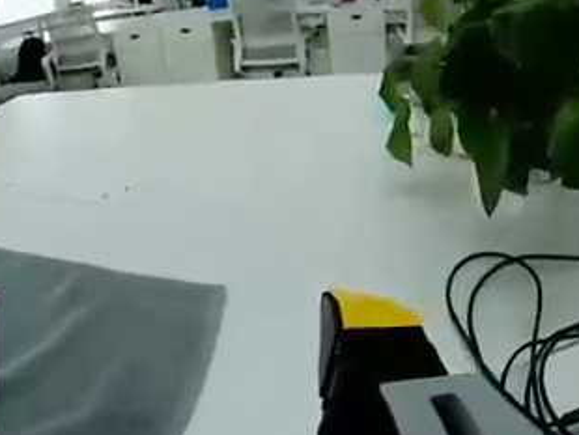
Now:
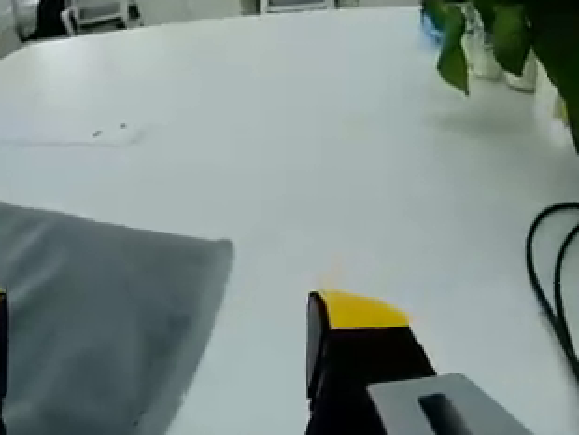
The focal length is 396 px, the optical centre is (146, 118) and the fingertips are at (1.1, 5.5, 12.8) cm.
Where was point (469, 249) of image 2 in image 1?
[402, 287]
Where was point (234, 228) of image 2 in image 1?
[224, 274]
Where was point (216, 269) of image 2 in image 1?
[212, 310]
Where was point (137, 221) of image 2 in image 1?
[146, 271]
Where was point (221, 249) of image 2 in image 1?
[216, 292]
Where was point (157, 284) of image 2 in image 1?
[163, 324]
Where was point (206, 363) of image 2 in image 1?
[207, 391]
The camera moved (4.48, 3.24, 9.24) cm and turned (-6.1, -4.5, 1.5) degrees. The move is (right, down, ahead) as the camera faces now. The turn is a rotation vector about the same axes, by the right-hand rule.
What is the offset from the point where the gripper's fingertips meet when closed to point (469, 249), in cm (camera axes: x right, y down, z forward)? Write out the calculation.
In image 1: (402, 287)
Lens distortion: too large to triangulate
Estimated depth ≈ 19.1 cm
Right of the camera ≈ 22.0 cm
Down from the camera ≈ 8.9 cm
Offset = (right, down, depth) − fingertips = (22.0, 8.9, 19.1) − (1.1, 5.5, 12.8) = (20.9, 3.4, 6.3) cm
Would the fingertips close on that exact spot? no
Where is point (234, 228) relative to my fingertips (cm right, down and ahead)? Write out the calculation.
In image 1: (224, 274)
Lens distortion: too large to triangulate
Estimated depth ≈ 28.7 cm
Right of the camera ≈ 6.6 cm
Down from the camera ≈ 8.4 cm
Offset = (right, down, depth) − fingertips = (6.6, 8.4, 28.7) − (1.1, 5.5, 12.8) = (5.5, 2.9, 15.9) cm
Would the fingertips close on that exact spot? no
